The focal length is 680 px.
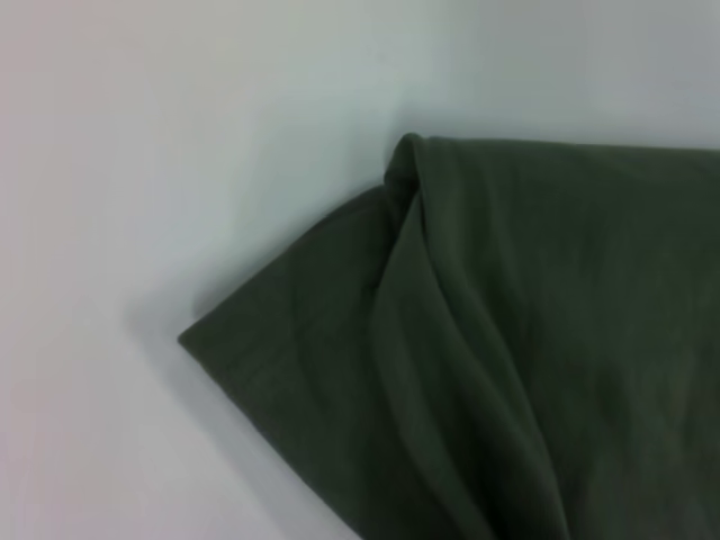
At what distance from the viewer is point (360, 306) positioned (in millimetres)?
205

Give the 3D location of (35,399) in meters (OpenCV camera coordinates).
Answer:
(-0.080, 0.032, 0.174)

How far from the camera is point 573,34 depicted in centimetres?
24.3

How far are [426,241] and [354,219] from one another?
23 mm

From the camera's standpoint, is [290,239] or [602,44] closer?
[290,239]

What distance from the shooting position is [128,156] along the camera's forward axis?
0.18 metres

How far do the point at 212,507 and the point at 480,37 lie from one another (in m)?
0.17

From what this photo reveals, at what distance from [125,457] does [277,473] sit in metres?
0.04

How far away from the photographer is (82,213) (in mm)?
180

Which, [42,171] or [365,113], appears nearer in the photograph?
[42,171]

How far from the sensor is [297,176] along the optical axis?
203 mm

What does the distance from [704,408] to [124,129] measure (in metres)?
0.20

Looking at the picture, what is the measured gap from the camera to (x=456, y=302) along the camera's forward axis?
208 millimetres

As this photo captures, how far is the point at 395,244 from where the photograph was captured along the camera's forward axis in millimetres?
209

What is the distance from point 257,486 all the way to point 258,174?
3.47 inches

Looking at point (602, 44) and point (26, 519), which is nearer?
point (26, 519)

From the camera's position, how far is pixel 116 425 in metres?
0.18

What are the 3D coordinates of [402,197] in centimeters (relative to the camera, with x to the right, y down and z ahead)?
(1.5, -2.4, 21.1)

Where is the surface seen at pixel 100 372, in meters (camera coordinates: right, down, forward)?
(-0.066, 0.026, 0.180)

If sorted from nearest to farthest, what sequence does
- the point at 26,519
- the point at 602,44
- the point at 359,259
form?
the point at 26,519 < the point at 359,259 < the point at 602,44

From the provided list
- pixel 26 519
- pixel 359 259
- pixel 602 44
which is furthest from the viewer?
pixel 602 44

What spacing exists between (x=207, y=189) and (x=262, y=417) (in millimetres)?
66

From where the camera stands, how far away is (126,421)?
0.595ft
